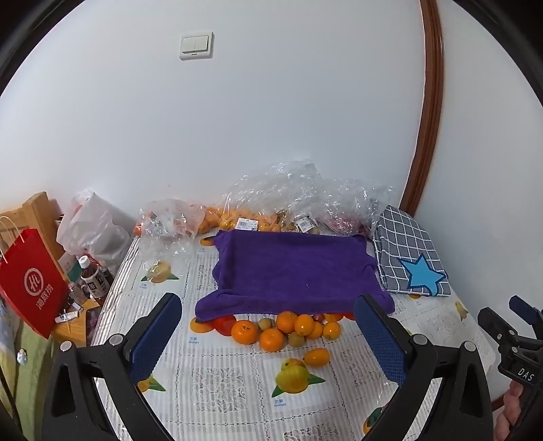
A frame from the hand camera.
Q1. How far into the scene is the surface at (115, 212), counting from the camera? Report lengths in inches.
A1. 23.2 in

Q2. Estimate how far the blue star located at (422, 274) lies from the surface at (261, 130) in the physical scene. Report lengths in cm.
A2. 59.8 cm

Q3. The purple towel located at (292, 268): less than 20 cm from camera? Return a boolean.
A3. false

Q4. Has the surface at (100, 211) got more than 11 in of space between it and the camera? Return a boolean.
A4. true

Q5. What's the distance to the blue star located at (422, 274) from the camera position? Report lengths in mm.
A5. 442 mm

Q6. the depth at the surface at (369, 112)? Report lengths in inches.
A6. 20.8 in

